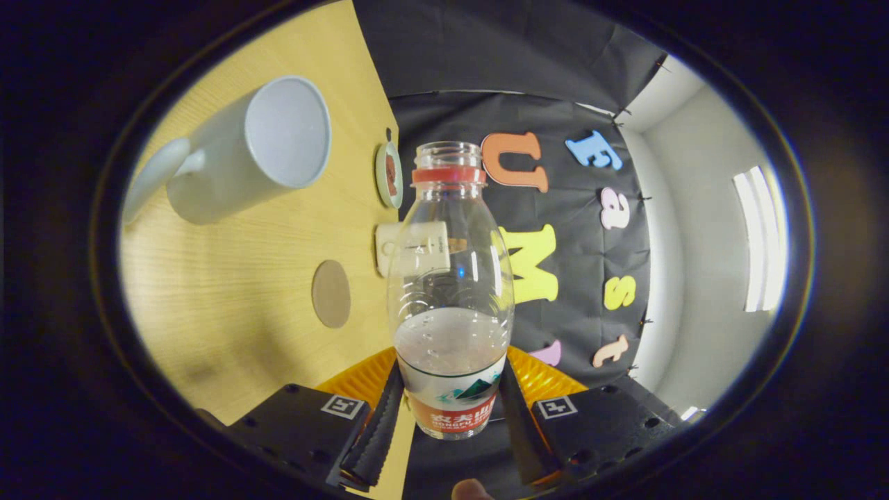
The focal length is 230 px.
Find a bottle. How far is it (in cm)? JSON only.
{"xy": [452, 306], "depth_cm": 8.9}
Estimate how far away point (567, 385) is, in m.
0.082
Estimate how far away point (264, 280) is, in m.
0.171
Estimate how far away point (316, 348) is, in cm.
22.6
